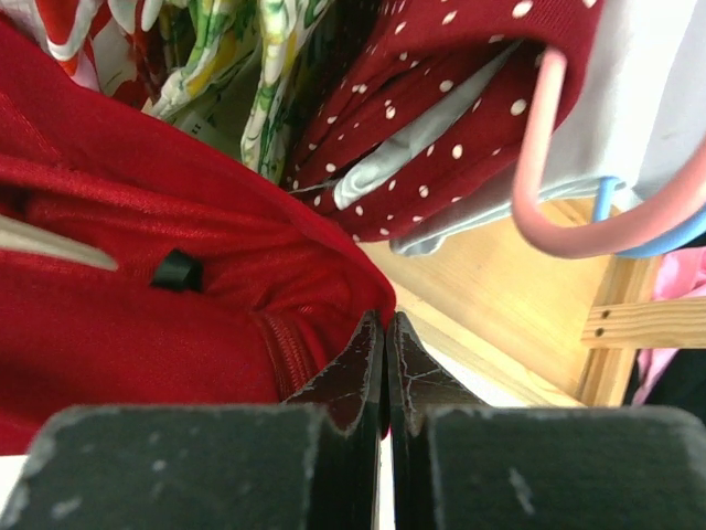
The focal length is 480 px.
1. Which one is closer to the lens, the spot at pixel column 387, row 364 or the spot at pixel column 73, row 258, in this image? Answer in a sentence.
Out of the spot at pixel column 387, row 364 and the spot at pixel column 73, row 258, closest to the camera is the spot at pixel column 387, row 364.
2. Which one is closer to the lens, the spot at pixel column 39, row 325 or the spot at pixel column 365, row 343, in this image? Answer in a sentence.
Out of the spot at pixel column 39, row 325 and the spot at pixel column 365, row 343, closest to the camera is the spot at pixel column 365, row 343.
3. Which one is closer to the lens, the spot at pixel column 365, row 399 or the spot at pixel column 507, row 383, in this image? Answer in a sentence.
Out of the spot at pixel column 365, row 399 and the spot at pixel column 507, row 383, closest to the camera is the spot at pixel column 365, row 399.
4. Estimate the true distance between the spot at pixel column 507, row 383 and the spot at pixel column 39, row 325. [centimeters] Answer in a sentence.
The distance separating the spot at pixel column 507, row 383 and the spot at pixel column 39, row 325 is roughly 37.8cm.
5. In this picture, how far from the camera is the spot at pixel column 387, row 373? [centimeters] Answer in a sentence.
Relative to the camera, the spot at pixel column 387, row 373 sits at a depth of 9.9cm.
